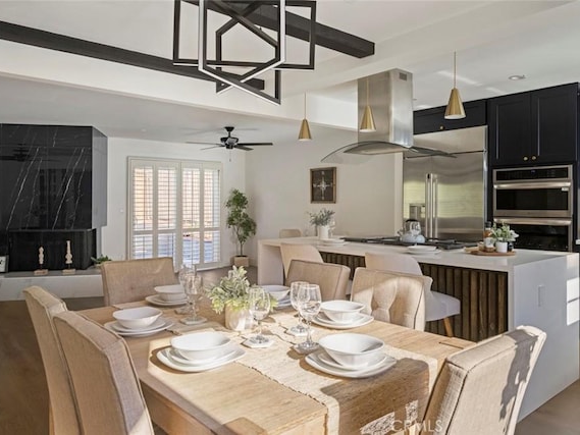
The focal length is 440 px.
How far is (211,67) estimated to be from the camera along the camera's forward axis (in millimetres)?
1916

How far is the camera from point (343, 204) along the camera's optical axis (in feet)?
24.0

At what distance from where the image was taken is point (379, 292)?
2175mm

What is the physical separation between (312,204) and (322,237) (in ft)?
12.7

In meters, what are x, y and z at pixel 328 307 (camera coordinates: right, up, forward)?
(0.17, -0.40, 1.97)

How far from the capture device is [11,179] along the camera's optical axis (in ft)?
21.5

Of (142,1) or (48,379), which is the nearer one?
(48,379)

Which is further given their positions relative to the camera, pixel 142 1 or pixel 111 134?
pixel 111 134

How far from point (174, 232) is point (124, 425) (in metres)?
7.83

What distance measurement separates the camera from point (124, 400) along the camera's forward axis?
3.48 ft

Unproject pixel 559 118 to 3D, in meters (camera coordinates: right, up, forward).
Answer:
(2.74, 1.01, 4.39)

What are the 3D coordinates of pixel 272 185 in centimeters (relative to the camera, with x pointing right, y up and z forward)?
(-35, 64, 894)

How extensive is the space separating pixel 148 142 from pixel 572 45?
6.84 m

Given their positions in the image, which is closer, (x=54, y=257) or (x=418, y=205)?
(x=418, y=205)

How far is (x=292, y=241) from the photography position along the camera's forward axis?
4.25 metres

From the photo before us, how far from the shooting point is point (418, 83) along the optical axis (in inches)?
176

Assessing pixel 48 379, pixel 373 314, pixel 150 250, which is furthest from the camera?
pixel 150 250

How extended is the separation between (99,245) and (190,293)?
255 inches

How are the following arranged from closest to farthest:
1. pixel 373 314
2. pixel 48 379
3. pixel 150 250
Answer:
1. pixel 48 379
2. pixel 373 314
3. pixel 150 250

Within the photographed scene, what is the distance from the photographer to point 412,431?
1402 mm

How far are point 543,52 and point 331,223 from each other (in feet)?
7.55

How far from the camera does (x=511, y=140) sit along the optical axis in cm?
476

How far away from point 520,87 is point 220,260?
6610 mm
